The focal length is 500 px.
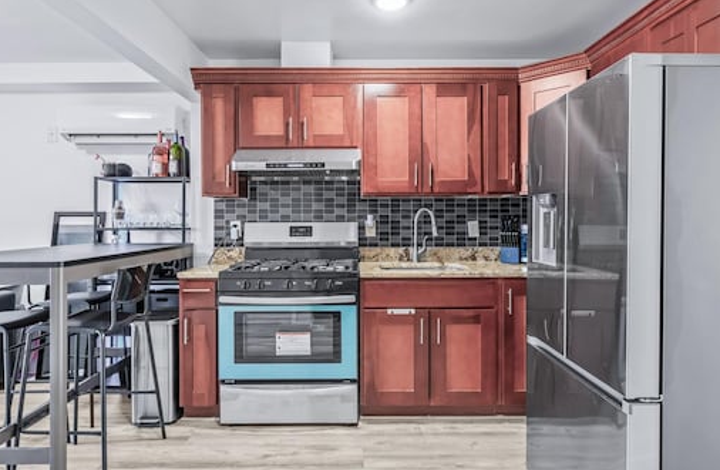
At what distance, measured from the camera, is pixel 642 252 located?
148cm

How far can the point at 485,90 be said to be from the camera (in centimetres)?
332

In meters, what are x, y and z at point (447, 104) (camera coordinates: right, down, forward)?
(0.58, -0.87, 3.33)

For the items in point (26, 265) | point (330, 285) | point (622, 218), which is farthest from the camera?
point (330, 285)

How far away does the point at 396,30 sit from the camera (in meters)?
3.14

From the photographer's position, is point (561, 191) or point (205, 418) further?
point (205, 418)

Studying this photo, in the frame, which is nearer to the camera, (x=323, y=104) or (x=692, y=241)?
(x=692, y=241)

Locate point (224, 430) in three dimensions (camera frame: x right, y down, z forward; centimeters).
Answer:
(-79, 114, 291)

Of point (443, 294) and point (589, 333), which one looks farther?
point (443, 294)

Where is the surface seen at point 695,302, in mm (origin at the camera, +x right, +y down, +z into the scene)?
(992, 199, 1501)

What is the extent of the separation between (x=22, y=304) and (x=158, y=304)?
4.39 ft

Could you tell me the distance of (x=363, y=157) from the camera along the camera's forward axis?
10.9 ft

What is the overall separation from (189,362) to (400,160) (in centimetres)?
186

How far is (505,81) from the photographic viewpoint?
3327 millimetres

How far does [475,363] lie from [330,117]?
183 cm

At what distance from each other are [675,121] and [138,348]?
2.91m

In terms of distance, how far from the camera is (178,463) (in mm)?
2523

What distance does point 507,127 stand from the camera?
3335 millimetres

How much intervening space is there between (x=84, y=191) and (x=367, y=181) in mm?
2396

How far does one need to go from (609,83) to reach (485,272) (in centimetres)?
166

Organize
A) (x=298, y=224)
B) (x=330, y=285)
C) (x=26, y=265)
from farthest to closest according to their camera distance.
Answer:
(x=298, y=224) → (x=330, y=285) → (x=26, y=265)

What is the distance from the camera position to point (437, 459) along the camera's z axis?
2583mm

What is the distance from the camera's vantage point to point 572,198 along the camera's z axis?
5.93ft
